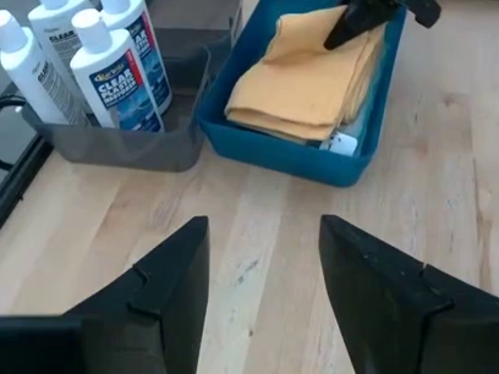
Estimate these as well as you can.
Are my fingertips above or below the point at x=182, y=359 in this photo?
Above.
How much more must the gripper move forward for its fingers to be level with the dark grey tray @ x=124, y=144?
About 0.310 m.
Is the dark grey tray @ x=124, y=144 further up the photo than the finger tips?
Yes.
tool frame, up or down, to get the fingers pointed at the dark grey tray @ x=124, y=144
Down.
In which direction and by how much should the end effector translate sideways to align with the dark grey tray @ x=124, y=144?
0.120 m to the left.
